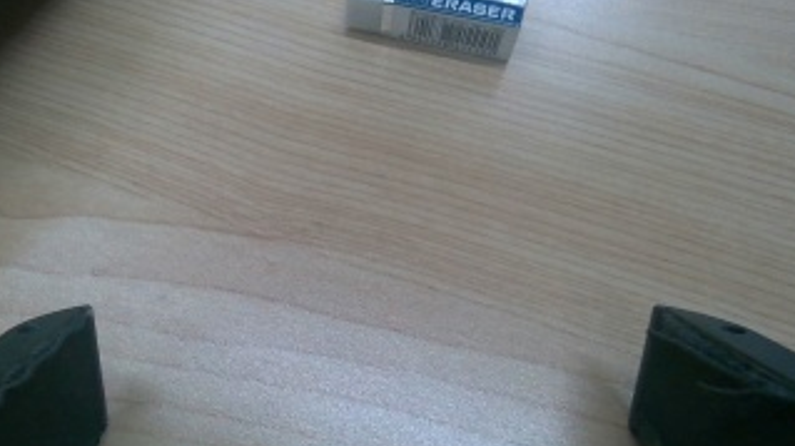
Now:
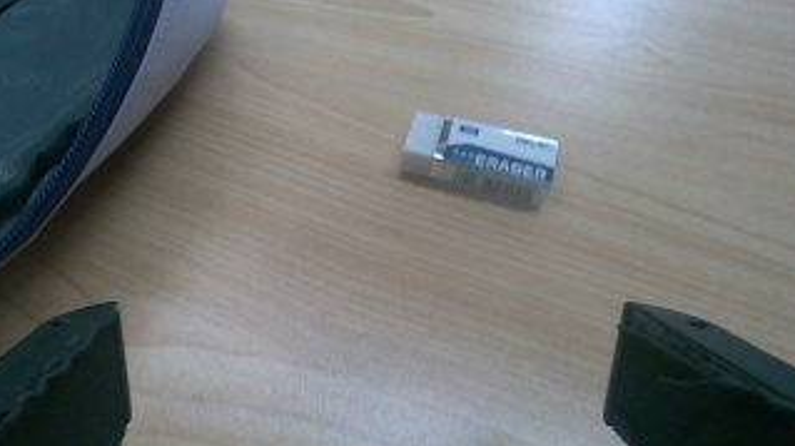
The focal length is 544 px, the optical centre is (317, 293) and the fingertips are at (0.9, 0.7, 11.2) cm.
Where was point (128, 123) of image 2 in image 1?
out of view
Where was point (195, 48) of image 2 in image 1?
out of view
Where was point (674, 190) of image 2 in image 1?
[659, 41]
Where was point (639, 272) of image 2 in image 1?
[622, 125]
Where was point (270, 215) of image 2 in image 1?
[194, 76]
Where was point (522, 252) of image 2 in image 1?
[487, 107]
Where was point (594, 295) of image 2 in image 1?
[572, 149]
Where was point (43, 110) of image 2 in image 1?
out of view
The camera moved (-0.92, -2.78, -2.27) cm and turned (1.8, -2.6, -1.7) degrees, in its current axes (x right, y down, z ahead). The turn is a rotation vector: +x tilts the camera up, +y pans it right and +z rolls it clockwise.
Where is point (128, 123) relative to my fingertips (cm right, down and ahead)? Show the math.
Same point in image 1: out of view, so can't triangulate
Depth ≈ 14.3 cm
Right of the camera = (x - centre x) × depth / focal length = (128 - 317) × 14.3 / 544 = -5.0 cm
Down from the camera = (y - centre y) × depth / focal length = (123 - 293) × 14.3 / 544 = -4.5 cm
Offset = (right, down, depth) - fingertips = (-5.0, -4.5, 14.3) - (0.9, 0.7, 11.2) = (-5.9, -5.2, 3.1) cm
Would closing now pinch that exact spot? no
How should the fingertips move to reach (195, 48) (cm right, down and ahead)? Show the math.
Same point in image 1: out of view, so can't triangulate
Depth ≈ 16.8 cm
Right of the camera = (x - centre x) × depth / focal length = (195 - 317) × 16.8 / 544 = -3.8 cm
Down from the camera = (y - centre y) × depth / focal length = (48 - 293) × 16.8 / 544 = -7.6 cm
Offset = (right, down, depth) - fingertips = (-3.8, -7.6, 16.8) - (0.9, 0.7, 11.2) = (-4.7, -8.3, 5.6) cm
Would closing now pinch that exact spot? no
